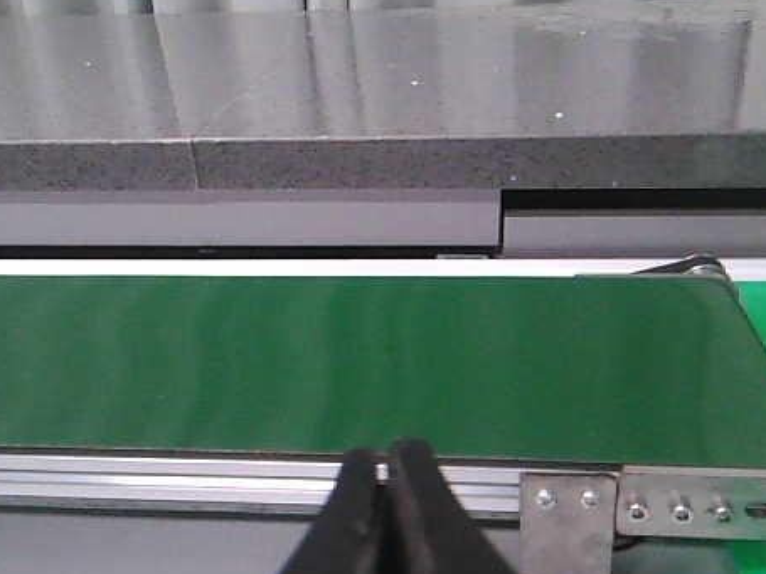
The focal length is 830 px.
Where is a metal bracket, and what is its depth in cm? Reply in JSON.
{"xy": [564, 507], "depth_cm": 30.0}
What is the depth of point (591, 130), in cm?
57.9
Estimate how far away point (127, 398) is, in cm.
34.9
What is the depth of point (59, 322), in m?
0.413
